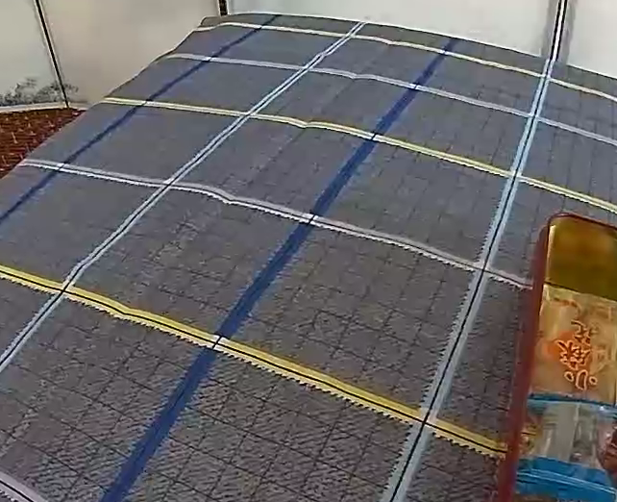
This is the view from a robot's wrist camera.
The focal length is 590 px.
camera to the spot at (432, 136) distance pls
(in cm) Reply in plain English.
The depth of the spot at (432, 136) is 43.5 cm.
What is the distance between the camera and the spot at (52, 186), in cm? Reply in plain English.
In this image, the depth of the spot at (52, 186) is roughly 40.7 cm.
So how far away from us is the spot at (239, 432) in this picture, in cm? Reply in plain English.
From the viewpoint of this photo, the spot at (239, 432) is 24.1 cm away.
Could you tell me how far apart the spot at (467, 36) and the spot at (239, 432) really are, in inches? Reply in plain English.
The Euclidean distance from the spot at (467, 36) to the spot at (239, 432) measures 27.7 in.
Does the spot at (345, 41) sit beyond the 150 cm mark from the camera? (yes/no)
no
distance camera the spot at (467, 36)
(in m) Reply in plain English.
The z-distance from the camera to the spot at (467, 36) is 0.775 m.
